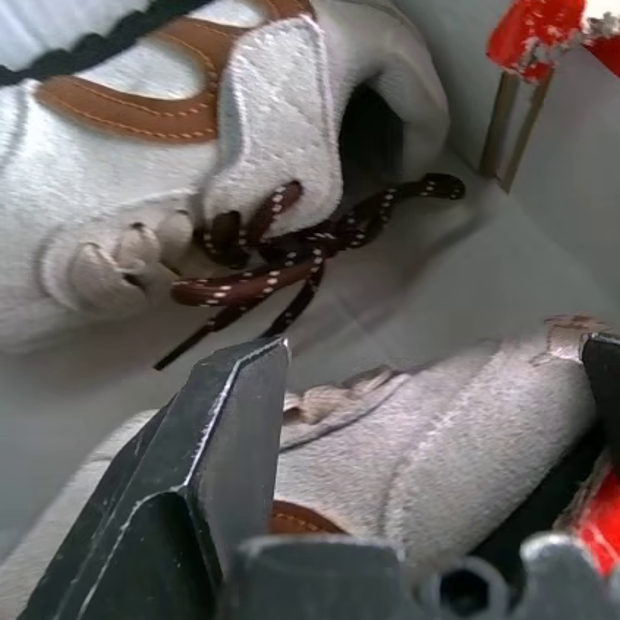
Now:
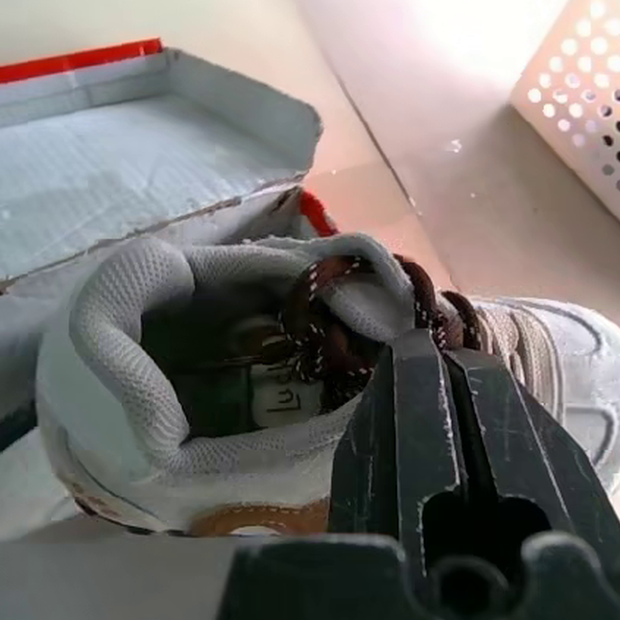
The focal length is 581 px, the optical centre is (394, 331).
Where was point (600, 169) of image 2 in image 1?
out of view
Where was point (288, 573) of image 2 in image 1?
on the gripper
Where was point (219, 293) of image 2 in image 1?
moved
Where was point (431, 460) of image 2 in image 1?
on the gripper
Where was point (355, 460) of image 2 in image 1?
on the gripper
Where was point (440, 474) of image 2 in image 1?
on the gripper
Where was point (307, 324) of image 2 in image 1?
moved
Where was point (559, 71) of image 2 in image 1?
out of view
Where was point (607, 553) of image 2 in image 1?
on the gripper
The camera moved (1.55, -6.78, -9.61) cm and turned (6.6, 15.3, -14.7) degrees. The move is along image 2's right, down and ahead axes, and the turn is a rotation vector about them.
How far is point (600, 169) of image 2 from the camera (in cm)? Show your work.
Same point in image 1: out of view, so can't triangulate
Depth ≈ 34.9 cm
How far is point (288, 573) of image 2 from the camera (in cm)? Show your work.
Same point in image 1: it moves with the camera, so can't triangulate
Depth ≈ 5.6 cm
